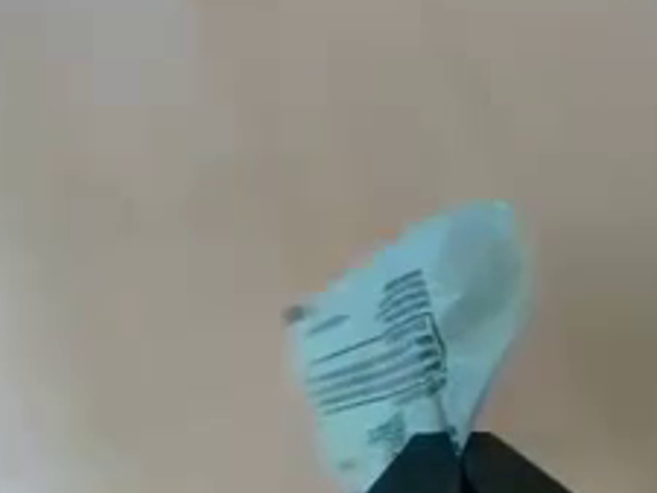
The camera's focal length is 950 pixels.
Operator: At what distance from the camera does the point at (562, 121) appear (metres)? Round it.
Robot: about 0.15m
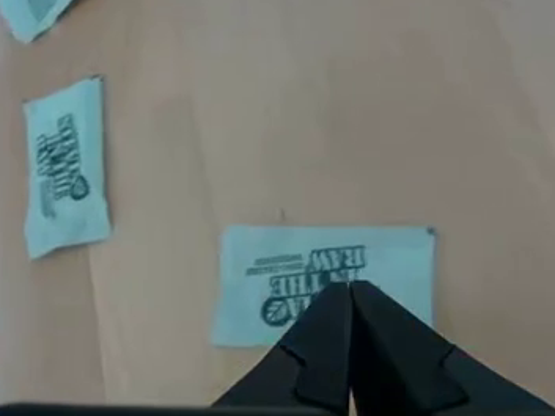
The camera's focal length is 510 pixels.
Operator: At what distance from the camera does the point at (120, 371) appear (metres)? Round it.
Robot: about 0.16m
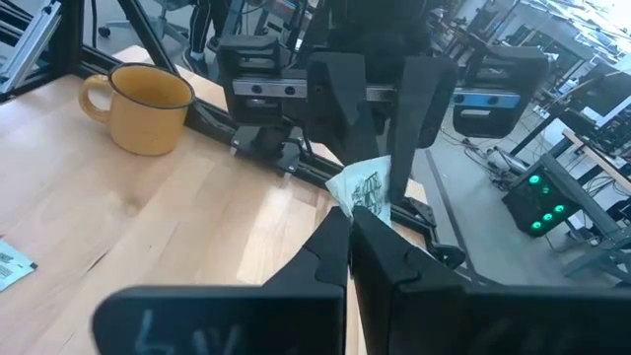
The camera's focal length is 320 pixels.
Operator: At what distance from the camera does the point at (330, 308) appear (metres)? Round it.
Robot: about 0.03m
